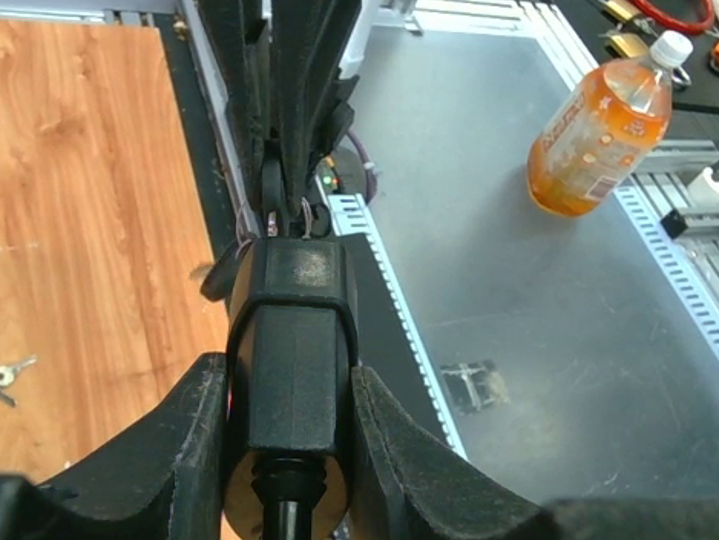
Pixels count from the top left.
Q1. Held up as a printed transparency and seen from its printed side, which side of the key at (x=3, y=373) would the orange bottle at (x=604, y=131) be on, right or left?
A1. right

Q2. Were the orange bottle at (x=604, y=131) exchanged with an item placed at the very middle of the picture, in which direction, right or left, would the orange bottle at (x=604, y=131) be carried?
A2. left

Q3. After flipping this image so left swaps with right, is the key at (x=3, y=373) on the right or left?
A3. right

